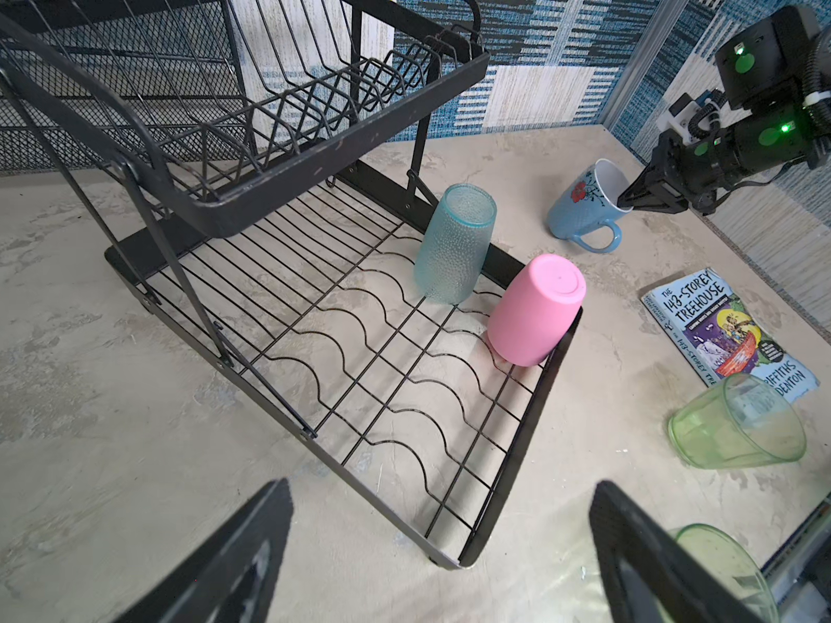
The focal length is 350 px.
Along the approach direction, how far must the gripper still advance to reach the pink cup?
A) 23 centimeters
B) 11 centimeters
C) 48 centimeters
Answer:
A) 23 centimeters
Give the horizontal offset in the image from the fingertips to the pink cup.
A) left 9 centimeters
B) right 9 centimeters
Answer:
B) right 9 centimeters
